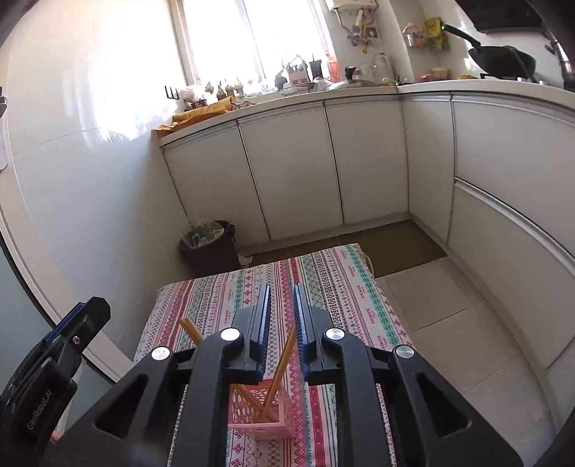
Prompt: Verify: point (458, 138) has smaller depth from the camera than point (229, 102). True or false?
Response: true

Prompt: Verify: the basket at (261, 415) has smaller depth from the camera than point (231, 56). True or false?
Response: true

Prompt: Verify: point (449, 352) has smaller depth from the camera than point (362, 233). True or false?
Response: true

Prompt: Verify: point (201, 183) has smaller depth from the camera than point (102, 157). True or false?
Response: false

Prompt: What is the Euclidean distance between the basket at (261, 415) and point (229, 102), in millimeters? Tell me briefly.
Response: 1280 millimetres

